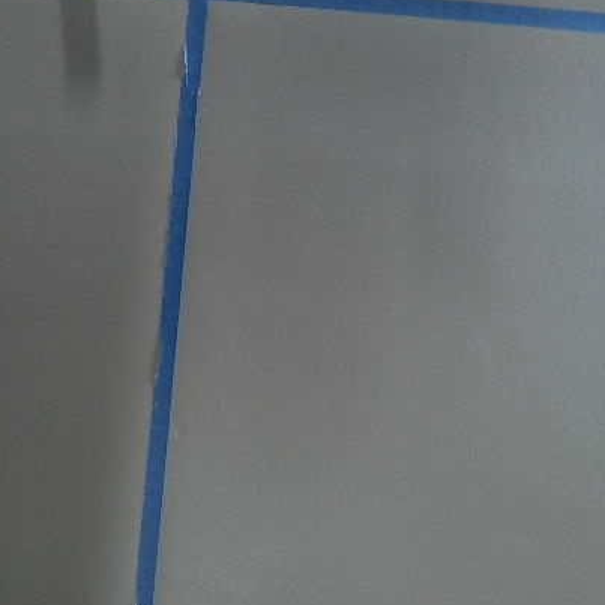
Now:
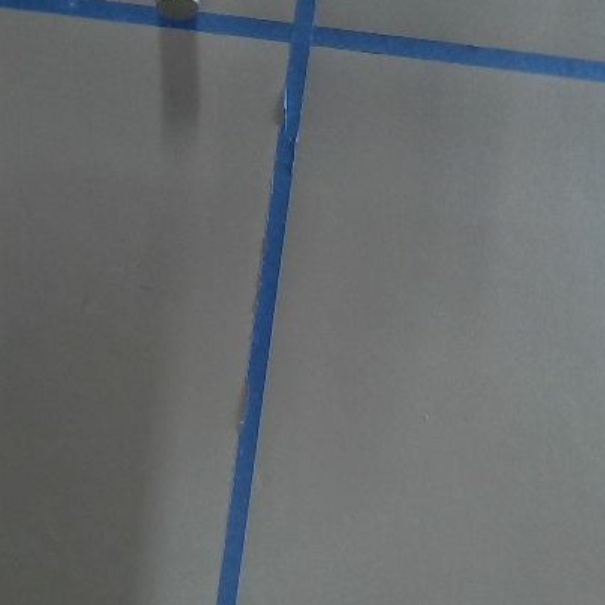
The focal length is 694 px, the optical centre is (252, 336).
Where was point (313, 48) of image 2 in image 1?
[210, 2]
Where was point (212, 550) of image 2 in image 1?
[132, 503]
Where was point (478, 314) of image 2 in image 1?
[384, 259]
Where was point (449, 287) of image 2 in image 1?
[355, 234]
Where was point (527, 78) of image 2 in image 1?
[425, 23]
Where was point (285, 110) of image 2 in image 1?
[186, 64]
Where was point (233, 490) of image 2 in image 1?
[150, 443]
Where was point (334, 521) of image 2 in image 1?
[250, 470]
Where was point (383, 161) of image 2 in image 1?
[285, 111]
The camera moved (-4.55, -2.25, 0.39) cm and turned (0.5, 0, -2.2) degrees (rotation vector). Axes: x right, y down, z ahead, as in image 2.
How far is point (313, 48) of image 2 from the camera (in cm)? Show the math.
In image 1: (210, 2)
Lens distortion: small
With the camera's turn undone = (210, 2) rotated by (-0.5, 0, 2.2) degrees = (223, 8)
Disparity in x = 223 - 313 = -90 px
Pixels from centre = 223 - 252 = -29 px
Depth = (focal length * move right - pixels from centre * move ahead) / disparity = (694 * (-4.55) - (-29) * 0.39) / (-90) = (-3157.7 - (-11.31)) / (-90) = -3146.39 / (-90) = 35.0 cm
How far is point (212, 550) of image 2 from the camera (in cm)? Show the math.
In image 1: (132, 503)
Lens distortion: small
With the camera's turn undone = (132, 503) rotated by (-0.5, 0, 2.2) degrees = (125, 505)
Disparity in x = 125 - 212 = -87 px
Pixels from centre = 125 - 252 = -127 px
Depth = (focal length * move right - pixels from centre * move ahead) / disparity = (694 * (-4.55) - (-127) * 0.39) / (-87) = (-3157.7 - (-49.53)) / (-87) = -3108.17 / (-87) = 35.7 cm
